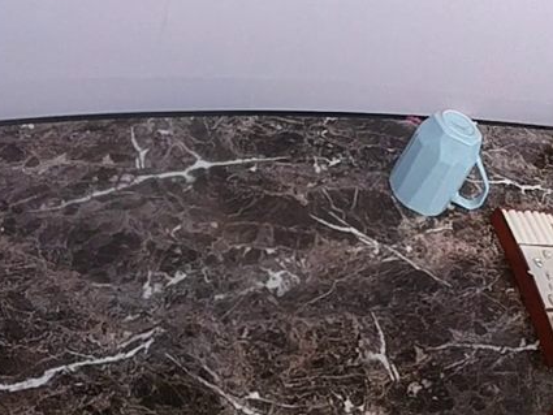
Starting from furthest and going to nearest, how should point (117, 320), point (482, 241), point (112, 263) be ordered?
point (482, 241) > point (112, 263) > point (117, 320)

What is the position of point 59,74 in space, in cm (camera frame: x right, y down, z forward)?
(-25.7, -15.8, 47.1)

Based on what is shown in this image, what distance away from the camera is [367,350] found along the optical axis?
1.250 ft

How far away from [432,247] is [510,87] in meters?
0.42

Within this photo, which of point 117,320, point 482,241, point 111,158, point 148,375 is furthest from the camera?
point 482,241

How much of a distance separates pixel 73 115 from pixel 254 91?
0.772ft

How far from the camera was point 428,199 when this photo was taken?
49.7cm

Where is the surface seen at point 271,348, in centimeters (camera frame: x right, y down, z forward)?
(-0.4, 11.8, 36.4)

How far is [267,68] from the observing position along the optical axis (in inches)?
21.83

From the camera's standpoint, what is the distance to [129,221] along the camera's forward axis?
41.6 centimetres

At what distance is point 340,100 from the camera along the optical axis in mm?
629

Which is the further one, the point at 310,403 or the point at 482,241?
the point at 482,241

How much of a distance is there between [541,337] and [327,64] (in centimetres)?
43.2

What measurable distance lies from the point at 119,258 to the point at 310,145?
0.28 meters

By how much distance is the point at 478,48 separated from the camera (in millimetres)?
615

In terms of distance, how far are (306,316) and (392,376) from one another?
0.10m

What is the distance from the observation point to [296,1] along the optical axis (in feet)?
1.61

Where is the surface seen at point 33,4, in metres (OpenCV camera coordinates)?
(-0.260, -0.219, 0.396)

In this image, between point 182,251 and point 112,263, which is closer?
point 112,263

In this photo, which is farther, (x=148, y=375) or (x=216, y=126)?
(x=216, y=126)

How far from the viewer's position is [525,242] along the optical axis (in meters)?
0.49

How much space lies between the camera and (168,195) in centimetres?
44.8

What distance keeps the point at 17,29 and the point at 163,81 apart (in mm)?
191
